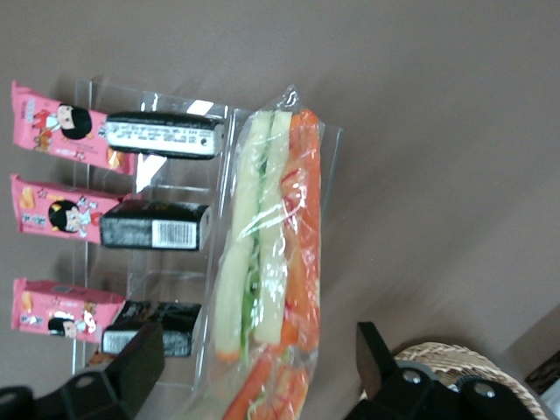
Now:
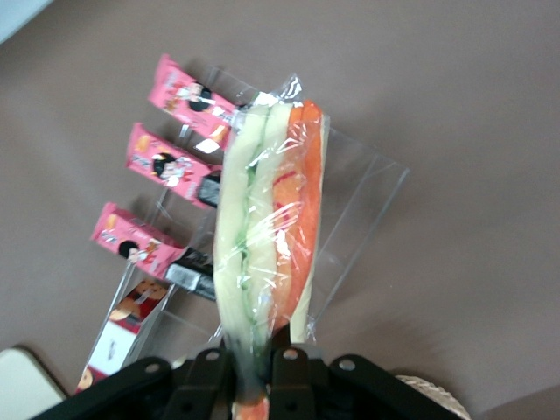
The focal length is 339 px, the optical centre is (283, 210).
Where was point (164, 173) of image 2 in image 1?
[68, 224]
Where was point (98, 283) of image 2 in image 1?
[50, 369]
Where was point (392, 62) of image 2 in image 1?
[289, 13]
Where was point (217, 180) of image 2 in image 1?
[119, 216]
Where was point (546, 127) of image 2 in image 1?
[476, 36]
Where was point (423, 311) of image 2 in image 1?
[413, 273]
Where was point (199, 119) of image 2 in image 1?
[84, 147]
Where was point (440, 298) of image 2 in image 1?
[426, 254]
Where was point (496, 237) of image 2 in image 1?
[462, 170]
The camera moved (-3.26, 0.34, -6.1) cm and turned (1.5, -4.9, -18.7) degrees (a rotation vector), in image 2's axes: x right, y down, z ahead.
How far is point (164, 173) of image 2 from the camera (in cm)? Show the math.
Match in image 1: (68, 224)
Lens distortion: small
Without the rotation = (68, 224) rotated by (-1.5, 4.9, 18.7) degrees = (111, 170)
Parallax in x = 111 - 164 = -53 px
Pixels from centre = 111 - 283 = -172 px
Depth = (focal length * move right - pixels from centre * move ahead) / parallax = (339 * (-3.26) - (-172) * (-6.1)) / (-53) = (-1105.14 - 1049.2) / (-53) = -2154.34 / (-53) = 40.6 cm
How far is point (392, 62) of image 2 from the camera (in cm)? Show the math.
Match in image 1: (289, 13)
Lens distortion: small
Without the rotation = (289, 13) rotated by (-1.5, 4.9, 18.7) degrees = (379, 39)
Parallax in y = 39 - 62 = -23 px
Pixels from centre = 39 - 210 = -171 px
Depth = (focal length * move down - pixels from centre * move ahead) / parallax = (339 * 0.34 - (-171) * (-6.1)) / (-23) = (115.26 - 1043.1) / (-23) = -927.84 / (-23) = 40.3 cm
